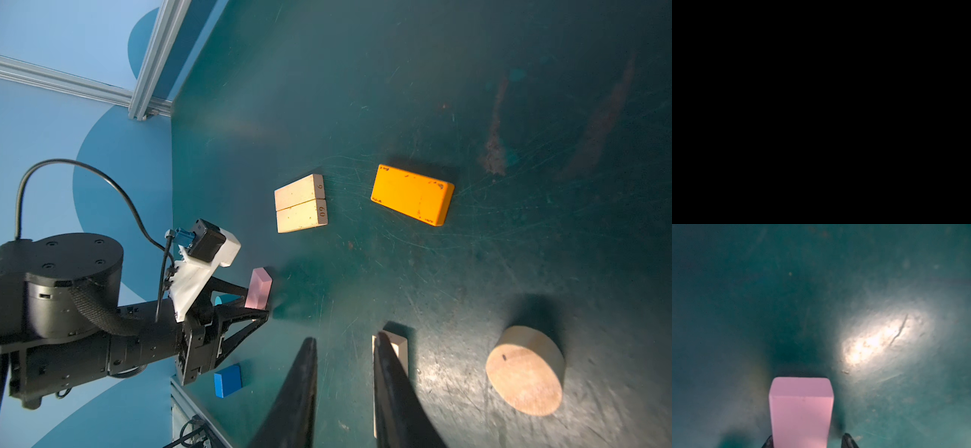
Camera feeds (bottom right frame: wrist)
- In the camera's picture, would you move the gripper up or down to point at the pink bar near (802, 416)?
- Shift up, then it points at the pink bar near (802, 416).
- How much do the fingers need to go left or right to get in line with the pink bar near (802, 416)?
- Roughly 0.3 cm to the left.
